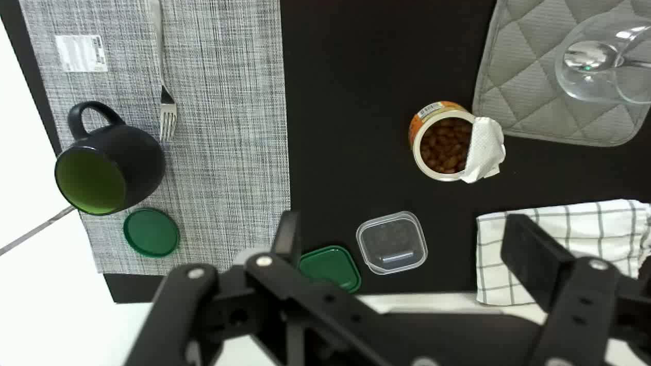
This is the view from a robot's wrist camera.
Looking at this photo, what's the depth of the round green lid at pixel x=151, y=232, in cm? About 59.5 centimeters from the camera.
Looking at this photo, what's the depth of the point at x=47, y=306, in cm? About 69.2 centimeters from the camera.
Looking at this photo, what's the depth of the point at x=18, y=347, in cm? About 73.7 centimeters from the camera.
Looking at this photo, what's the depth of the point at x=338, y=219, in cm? About 55.7 centimeters from the camera.
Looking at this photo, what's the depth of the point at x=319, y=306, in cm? About 8.7 centimeters from the camera.
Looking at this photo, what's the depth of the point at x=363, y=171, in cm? About 52.4 centimeters from the camera.
